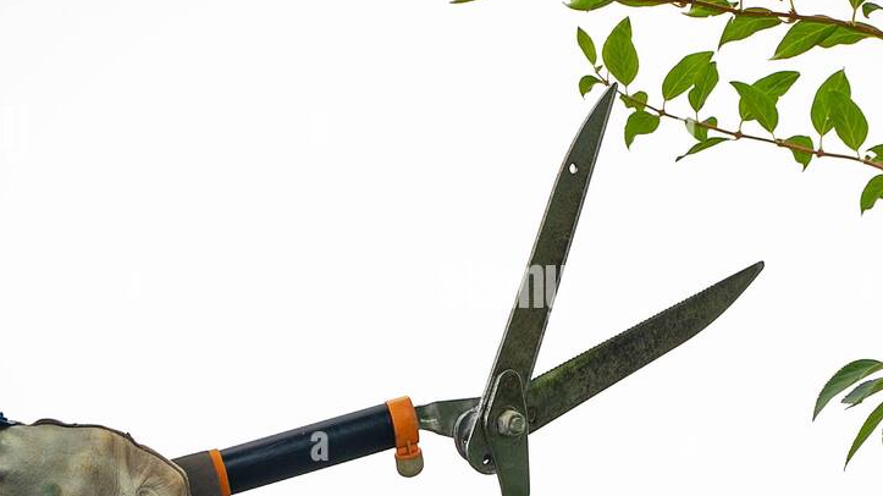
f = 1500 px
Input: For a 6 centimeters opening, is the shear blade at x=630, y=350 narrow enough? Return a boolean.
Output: true
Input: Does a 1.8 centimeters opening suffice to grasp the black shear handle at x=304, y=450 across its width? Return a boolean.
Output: false
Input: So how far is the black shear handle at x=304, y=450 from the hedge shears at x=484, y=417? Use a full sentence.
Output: Between the black shear handle at x=304, y=450 and the hedge shears at x=484, y=417, the distance is 12.0 centimeters.
